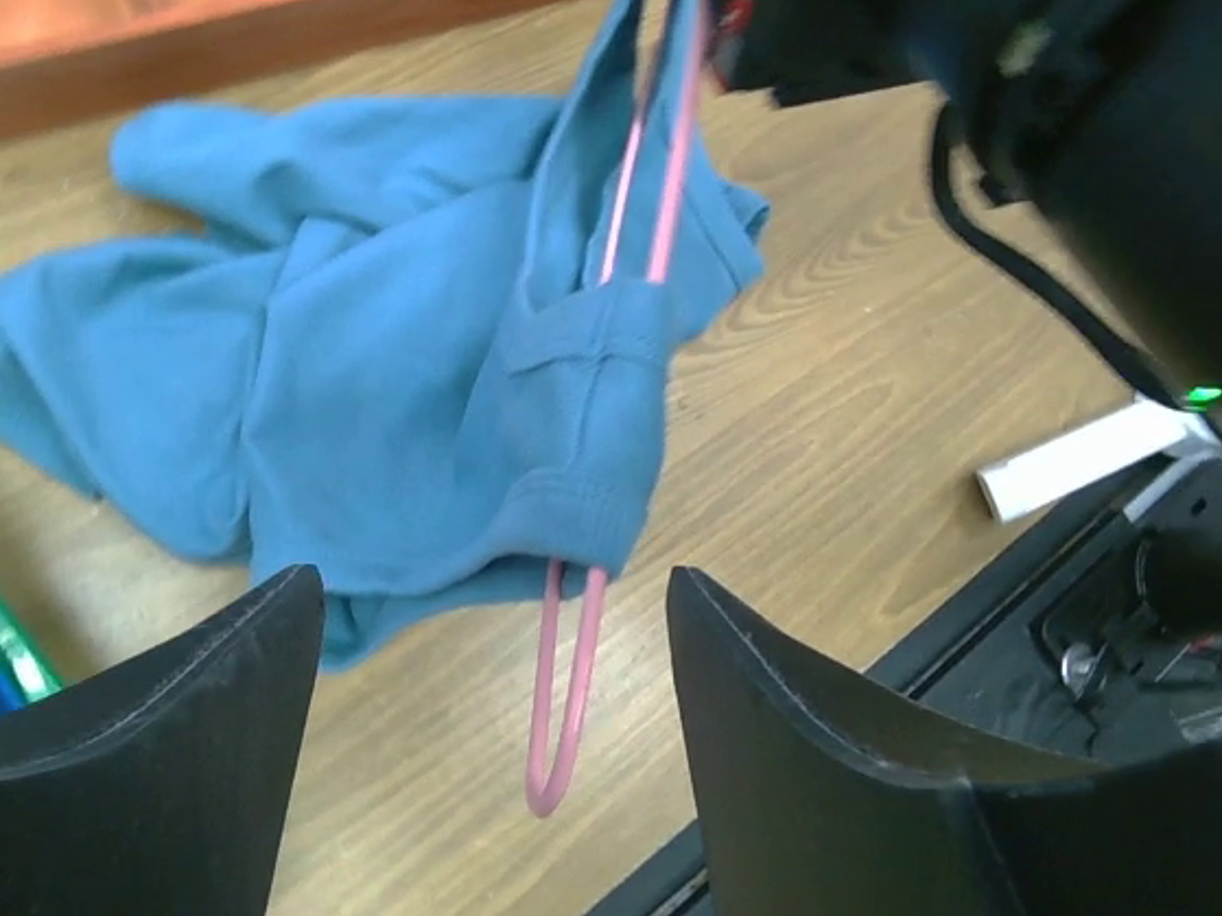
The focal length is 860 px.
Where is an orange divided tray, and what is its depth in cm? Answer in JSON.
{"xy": [138, 38], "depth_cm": 33.8}
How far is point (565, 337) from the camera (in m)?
0.22
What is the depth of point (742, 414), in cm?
44.3
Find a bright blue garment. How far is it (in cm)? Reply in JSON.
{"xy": [381, 379], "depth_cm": 35.3}
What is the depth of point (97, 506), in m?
0.34
